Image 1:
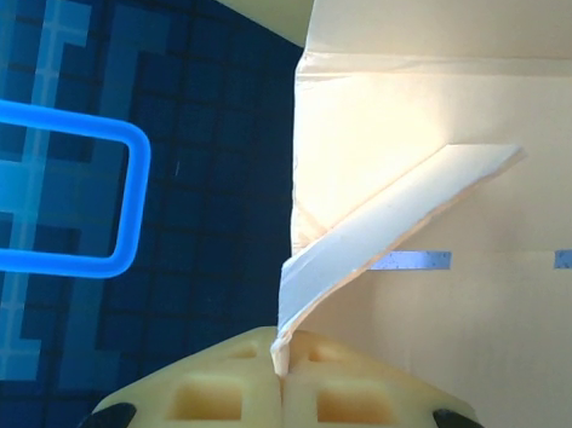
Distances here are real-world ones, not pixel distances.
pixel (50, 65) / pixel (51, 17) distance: 3.7 cm.
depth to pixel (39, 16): 35.8 cm.
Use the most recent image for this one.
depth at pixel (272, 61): 42.0 cm.
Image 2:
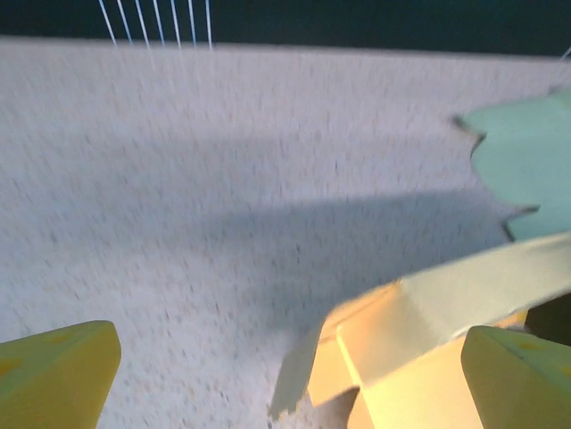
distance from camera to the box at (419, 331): 17.0 cm.
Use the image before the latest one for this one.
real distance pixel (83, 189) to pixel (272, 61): 19.7 cm.
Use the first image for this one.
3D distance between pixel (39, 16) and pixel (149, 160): 14.1 cm.
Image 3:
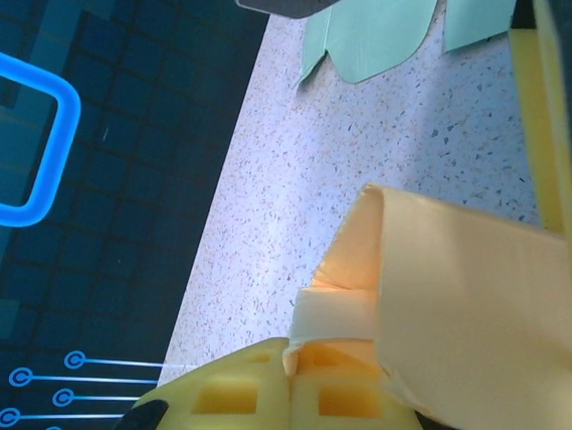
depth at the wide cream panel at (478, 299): 7.1 cm.
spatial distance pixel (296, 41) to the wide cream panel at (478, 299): 33.6 cm.
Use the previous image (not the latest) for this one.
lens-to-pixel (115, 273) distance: 28.7 cm.
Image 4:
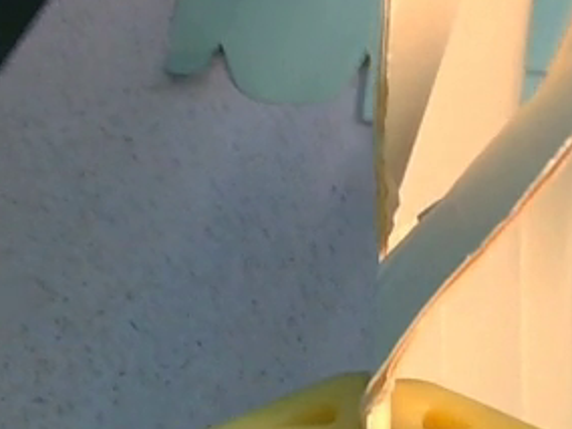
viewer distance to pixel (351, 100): 50.1 cm.
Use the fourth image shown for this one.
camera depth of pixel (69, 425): 45.3 cm.
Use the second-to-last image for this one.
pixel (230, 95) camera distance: 40.9 cm.
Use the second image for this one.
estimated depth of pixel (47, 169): 32.1 cm.
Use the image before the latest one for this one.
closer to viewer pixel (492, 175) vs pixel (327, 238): Pixel (492, 175).
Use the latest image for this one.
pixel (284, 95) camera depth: 51.0 cm.
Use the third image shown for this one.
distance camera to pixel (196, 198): 40.5 cm.
